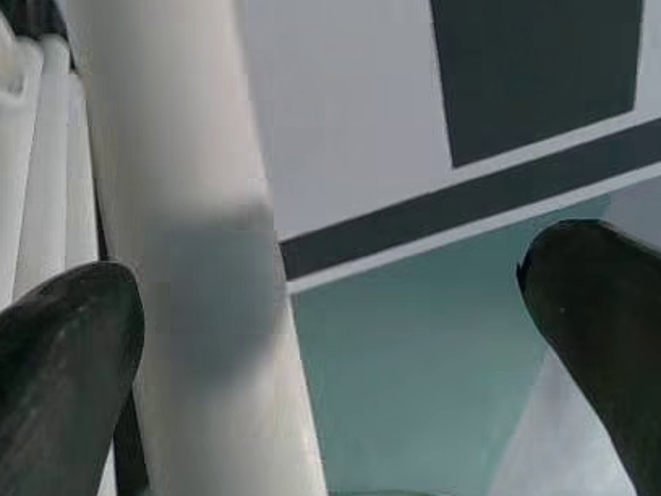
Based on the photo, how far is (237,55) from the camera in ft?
0.407

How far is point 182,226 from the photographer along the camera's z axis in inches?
4.42

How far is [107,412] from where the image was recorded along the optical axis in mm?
87

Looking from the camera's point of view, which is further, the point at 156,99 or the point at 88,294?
the point at 156,99

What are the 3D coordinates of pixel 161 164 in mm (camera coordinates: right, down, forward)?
(-30, -15, 113)

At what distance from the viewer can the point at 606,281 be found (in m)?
0.089

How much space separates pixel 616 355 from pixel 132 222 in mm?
78

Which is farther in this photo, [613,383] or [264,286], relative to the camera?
[264,286]

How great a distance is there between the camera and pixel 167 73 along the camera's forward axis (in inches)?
4.53

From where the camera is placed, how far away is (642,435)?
0.264ft

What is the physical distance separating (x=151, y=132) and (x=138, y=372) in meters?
0.042

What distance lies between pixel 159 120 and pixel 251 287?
0.034m

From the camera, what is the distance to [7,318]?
7.2cm

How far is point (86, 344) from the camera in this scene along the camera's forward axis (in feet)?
0.256

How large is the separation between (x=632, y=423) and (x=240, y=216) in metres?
0.068

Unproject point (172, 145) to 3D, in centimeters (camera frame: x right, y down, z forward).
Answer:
(-2.8, -1.8, 11.3)

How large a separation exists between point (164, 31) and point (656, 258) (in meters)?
0.088

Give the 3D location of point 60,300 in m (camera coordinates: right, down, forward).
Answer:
(-0.032, 0.006, 0.077)

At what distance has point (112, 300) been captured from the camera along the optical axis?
0.088 m

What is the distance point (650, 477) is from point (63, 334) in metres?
0.068
